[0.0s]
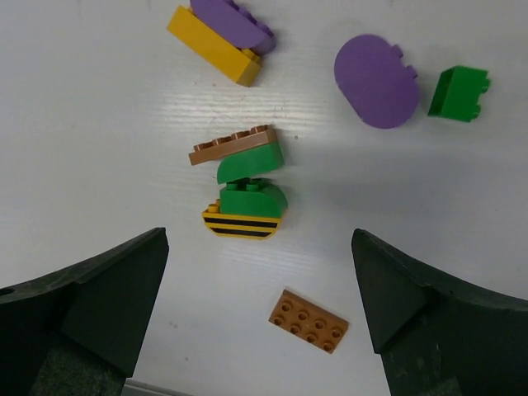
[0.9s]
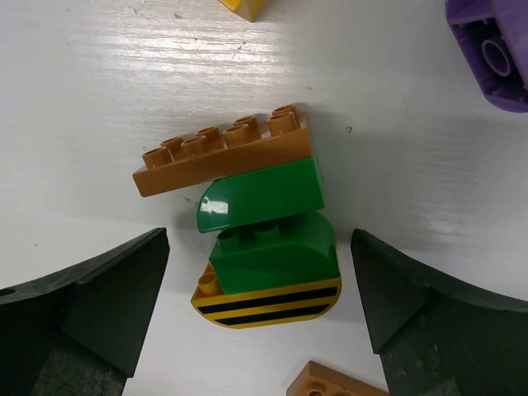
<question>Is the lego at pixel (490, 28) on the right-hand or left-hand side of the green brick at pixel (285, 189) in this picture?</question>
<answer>Right.</answer>
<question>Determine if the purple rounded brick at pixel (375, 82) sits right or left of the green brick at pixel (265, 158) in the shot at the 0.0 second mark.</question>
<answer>Right.</answer>
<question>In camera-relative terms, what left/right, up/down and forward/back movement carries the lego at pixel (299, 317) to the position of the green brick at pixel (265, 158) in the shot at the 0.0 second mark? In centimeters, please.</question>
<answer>Left 2.9 cm / up 13.3 cm / back 4.9 cm.</answer>
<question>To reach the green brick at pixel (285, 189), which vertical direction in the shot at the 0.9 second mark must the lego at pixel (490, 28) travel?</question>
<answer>Down.</answer>
